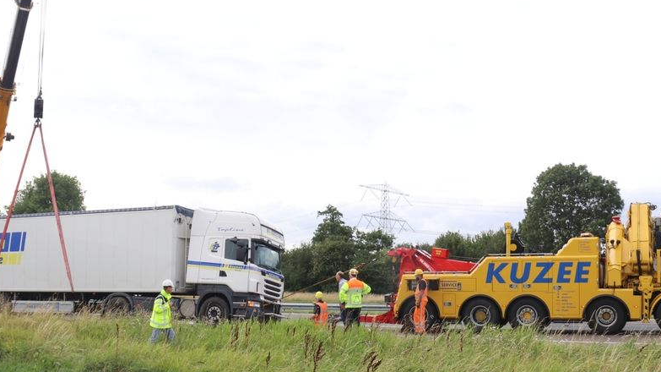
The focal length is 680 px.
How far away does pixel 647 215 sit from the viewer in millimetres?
15883

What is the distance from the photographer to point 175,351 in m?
9.85

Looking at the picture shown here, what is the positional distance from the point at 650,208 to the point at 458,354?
9.18 m

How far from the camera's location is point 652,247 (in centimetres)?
1577

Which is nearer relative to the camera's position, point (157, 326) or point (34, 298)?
point (157, 326)

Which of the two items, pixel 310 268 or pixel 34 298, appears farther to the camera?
pixel 310 268

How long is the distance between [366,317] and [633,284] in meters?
6.97

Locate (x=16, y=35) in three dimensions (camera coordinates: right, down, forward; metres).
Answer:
(-8.82, -4.22, 19.17)

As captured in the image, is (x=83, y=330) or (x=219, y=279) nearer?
(x=83, y=330)

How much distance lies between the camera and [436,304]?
16.6 metres

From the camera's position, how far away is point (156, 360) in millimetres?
9150

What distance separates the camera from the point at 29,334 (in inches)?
437

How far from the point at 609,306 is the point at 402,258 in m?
5.33

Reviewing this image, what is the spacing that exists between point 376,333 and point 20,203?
181ft

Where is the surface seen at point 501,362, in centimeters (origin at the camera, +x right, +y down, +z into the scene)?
(220, 227, 872)

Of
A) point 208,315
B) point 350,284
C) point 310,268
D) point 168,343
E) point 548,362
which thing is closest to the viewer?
point 548,362

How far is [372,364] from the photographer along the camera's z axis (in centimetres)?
769

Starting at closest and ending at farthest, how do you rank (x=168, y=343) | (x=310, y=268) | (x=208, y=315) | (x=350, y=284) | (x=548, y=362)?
(x=548, y=362)
(x=168, y=343)
(x=350, y=284)
(x=208, y=315)
(x=310, y=268)

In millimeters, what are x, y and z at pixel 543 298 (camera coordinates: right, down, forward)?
(4959, 2635, 15884)

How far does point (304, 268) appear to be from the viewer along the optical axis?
49241 mm

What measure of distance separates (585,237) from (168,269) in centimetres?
1073

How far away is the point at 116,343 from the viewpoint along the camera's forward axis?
10.1 meters

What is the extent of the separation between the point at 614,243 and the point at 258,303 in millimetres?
8803
